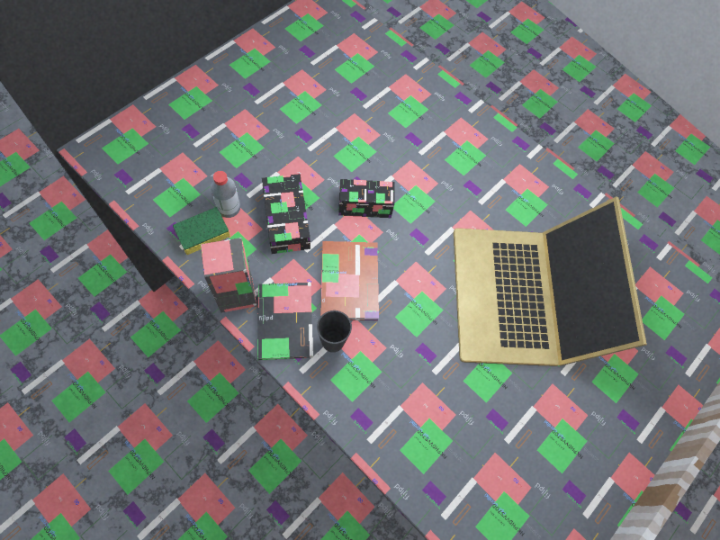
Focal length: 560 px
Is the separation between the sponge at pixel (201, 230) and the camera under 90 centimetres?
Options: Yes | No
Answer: No
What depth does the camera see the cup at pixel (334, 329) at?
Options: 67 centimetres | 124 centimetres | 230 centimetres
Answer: 124 centimetres
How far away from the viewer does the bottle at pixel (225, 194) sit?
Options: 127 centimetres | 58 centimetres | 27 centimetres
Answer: 127 centimetres
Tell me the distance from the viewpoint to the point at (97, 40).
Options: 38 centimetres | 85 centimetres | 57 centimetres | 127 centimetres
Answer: 127 centimetres
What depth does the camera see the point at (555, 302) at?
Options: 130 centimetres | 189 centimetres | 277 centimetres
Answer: 130 centimetres
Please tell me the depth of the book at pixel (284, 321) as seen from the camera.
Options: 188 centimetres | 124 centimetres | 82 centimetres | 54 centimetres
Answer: 124 centimetres
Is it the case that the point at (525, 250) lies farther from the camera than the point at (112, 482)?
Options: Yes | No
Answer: No
